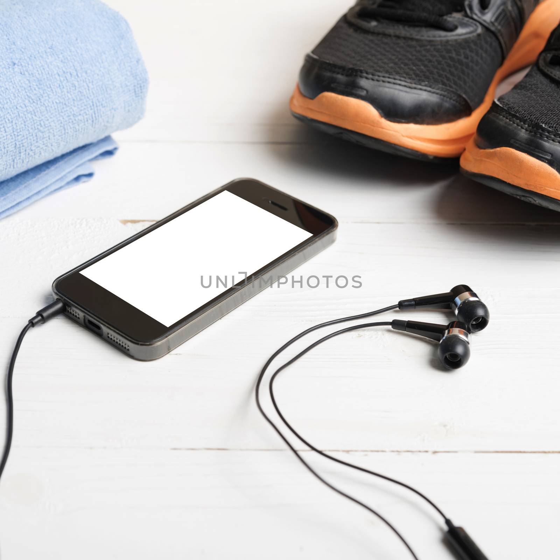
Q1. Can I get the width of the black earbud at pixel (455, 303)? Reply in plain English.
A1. Roughly 1.3 cm.

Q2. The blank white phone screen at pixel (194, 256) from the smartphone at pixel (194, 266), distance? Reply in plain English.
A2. Around 0.7 cm.

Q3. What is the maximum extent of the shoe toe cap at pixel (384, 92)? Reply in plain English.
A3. Probably 7.9 cm.

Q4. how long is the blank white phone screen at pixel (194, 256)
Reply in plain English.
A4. 8.4 cm.

